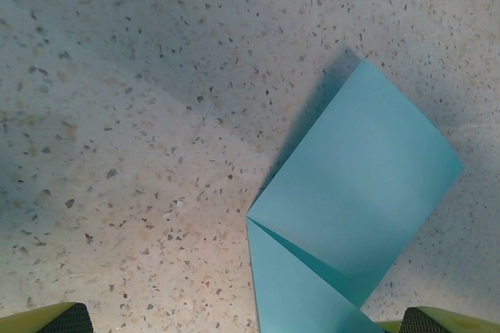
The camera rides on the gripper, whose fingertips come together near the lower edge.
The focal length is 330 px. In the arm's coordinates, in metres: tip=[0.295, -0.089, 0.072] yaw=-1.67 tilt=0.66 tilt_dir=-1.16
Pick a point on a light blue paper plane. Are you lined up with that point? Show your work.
Light blue paper plane: pixel (371, 169)
Spot straight below the gripper: (166, 257)
Gap right in the image ≈ 0.118 m
Gap up in the image ≈ 0.035 m
Image right, in the arm's axes = (cos(yaw), sin(yaw)) = (cos(-1.67), sin(-1.67)) = (-0.099, -0.995)
Image up, in the arm's axes = (-sin(yaw), cos(yaw)) = (0.995, -0.099)
Move = gap right * image right + gap up * image up = 0.118 * (-0.099, -0.995) + 0.035 * (0.995, -0.099) = (0.023, -0.121) m
Target = tip + move = (0.295, -0.089) + (0.023, -0.121) = (0.318, -0.210) m
Distance to move = sqrt(0.023^2 + (-0.121)^2) = 0.123 m
Lined up (within 0.02 m)? 0.123 >= 0.02, so no
